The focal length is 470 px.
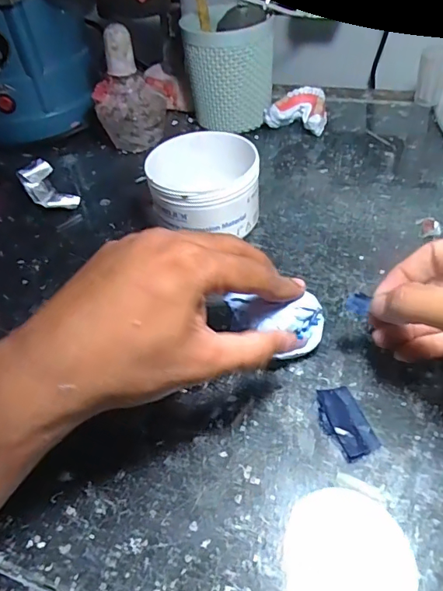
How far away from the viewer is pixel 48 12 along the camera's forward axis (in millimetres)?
491

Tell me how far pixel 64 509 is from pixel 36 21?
0.467 metres

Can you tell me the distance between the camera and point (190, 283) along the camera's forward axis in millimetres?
217

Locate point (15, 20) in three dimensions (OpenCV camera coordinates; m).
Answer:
(-0.203, -0.271, 0.465)

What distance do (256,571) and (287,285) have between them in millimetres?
147

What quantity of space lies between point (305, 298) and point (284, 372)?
0.169 ft

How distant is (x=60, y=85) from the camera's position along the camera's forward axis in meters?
0.537

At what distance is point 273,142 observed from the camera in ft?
1.707

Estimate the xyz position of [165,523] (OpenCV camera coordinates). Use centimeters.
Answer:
(-3.0, 12.0, 24.7)

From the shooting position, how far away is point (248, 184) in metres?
0.371

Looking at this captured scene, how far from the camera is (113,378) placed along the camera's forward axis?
8.21 inches

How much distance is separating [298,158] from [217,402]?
296 mm

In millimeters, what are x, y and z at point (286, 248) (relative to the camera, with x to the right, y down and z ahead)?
(54, -39, 390)

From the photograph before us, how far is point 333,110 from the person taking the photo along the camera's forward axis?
0.554 m

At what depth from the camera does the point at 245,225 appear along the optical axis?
1.285 ft

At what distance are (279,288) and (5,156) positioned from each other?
16.05 inches

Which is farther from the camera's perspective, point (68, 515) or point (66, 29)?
point (66, 29)

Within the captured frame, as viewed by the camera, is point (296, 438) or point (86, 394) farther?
point (296, 438)

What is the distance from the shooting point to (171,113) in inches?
22.79

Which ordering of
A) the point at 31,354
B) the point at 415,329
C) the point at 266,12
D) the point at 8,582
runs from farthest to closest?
the point at 266,12, the point at 415,329, the point at 8,582, the point at 31,354

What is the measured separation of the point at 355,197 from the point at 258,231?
0.100 m

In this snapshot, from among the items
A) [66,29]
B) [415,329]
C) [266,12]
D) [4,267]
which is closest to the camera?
[415,329]
